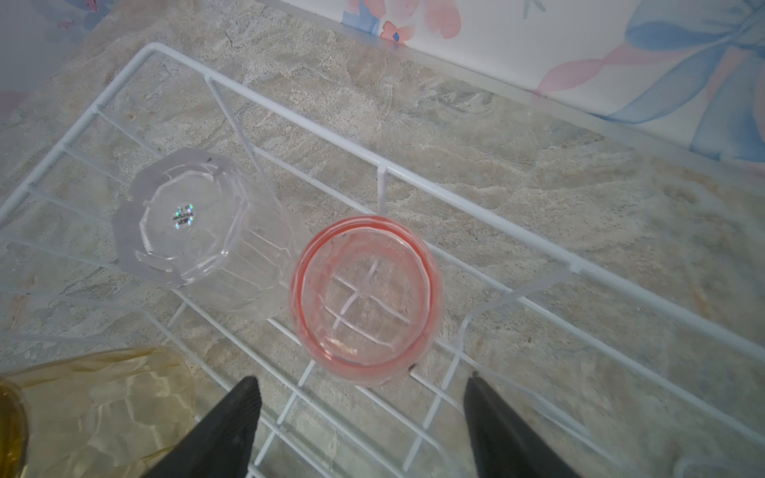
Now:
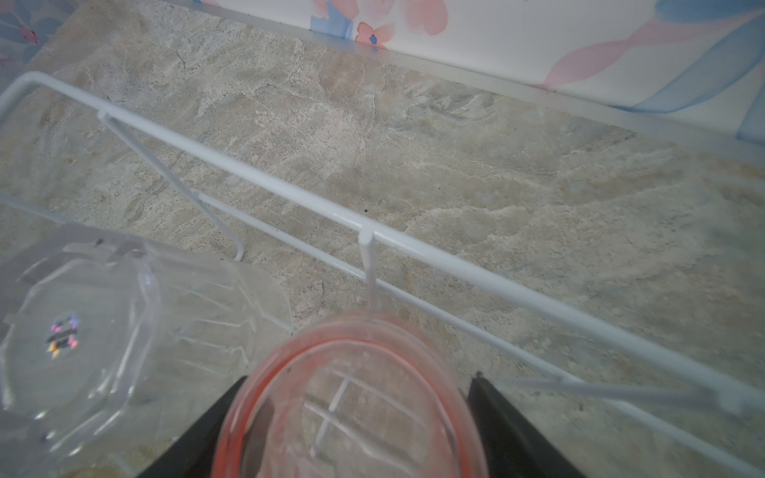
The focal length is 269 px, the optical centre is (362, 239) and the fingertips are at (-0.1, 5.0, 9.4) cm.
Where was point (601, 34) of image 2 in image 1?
[583, 52]
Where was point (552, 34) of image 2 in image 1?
[545, 49]
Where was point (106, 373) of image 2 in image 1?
[214, 240]
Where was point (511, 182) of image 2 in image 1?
[498, 167]
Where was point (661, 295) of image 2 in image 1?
[603, 264]
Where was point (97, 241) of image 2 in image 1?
[207, 159]
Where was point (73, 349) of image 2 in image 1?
[190, 225]
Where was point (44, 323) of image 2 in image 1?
[170, 208]
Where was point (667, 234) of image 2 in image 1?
[615, 218]
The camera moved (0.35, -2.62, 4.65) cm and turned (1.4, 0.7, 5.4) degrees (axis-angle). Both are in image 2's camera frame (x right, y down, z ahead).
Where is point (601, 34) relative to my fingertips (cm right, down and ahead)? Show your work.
Same point in image 1: (583, 52)
Lens distortion: small
Corrected for the turn = (583, 52) rotated by (-1.4, -0.7, -5.4) degrees = (556, 44)
Parallax in x = 556 - 601 = -45 px
Pixels from centre = 556 - 362 = 194 px
Depth = (focal length * move right - pixels from centre * move ahead) / parallax = (269 * 0.35 - 194 * 4.65) / (-45) = (94.15 - 902.1) / (-45) = -807.95 / (-45) = 18.0 cm
Right of the camera ≈ 16.1 cm
Down from the camera ≈ -12.9 cm
Offset = (right, down, depth) - fingertips = (16.1, -12.9, 18.0) - (-0.1, 5.0, 9.4) = (16.2, -17.9, 8.6) cm
Would the fingertips close on that exact spot? no
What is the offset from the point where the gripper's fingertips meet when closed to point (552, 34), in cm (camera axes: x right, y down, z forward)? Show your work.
Same point in image 1: (545, 49)
Lens distortion: small
Corrected for the turn = (545, 49) rotated by (-1.4, -0.7, -5.4) degrees = (519, 44)
Parallax in x = 519 - 552 = -33 px
Pixels from centre = 519 - 362 = 157 px
Depth = (focal length * move right - pixels from centre * move ahead) / parallax = (269 * 0.35 - 157 * 4.65) / (-33) = (94.15 - 730.05) / (-33) = -635.9 / (-33) = 19.3 cm
Right of the camera ≈ 13.7 cm
Down from the camera ≈ -13.9 cm
Offset = (right, down, depth) - fingertips = (13.7, -13.9, 19.3) - (-0.1, 5.0, 9.4) = (13.8, -18.9, 9.9) cm
Would the fingertips close on that exact spot? no
